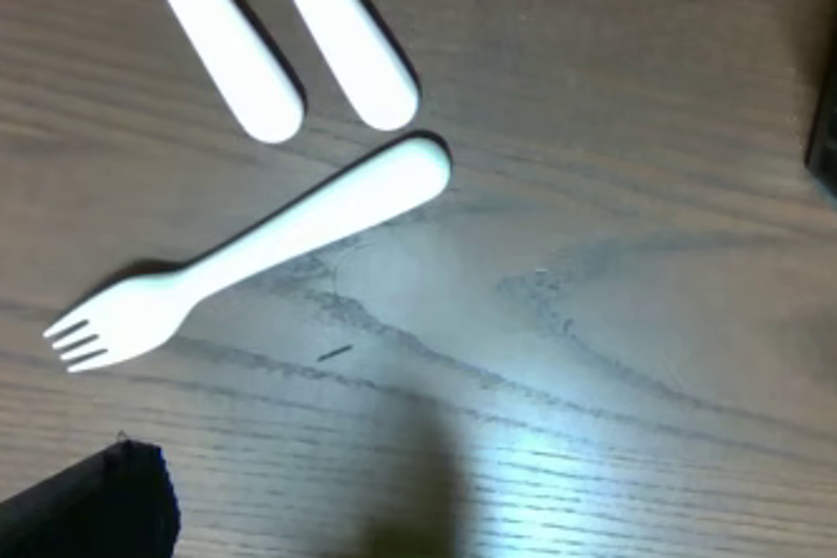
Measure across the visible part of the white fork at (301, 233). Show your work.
Real size ~ 15.9 cm
Opposite edges: (62, 353), (449, 159)
Size in the image = sqrt((449 - 62)**2 + (353 - 159)**2) = 433 px
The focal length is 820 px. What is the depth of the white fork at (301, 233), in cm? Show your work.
Distance from the camera = focal length * real size / size in the image = 820 * 15.9 / 433 = 30.1 cm
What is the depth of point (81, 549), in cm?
8.2
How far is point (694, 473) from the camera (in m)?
0.329
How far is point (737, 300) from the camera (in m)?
0.312
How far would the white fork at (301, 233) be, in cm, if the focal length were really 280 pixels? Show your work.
Distance from the camera = focal length * real size / size in the image = 280 * 15.9 / 433 = 10.3 cm
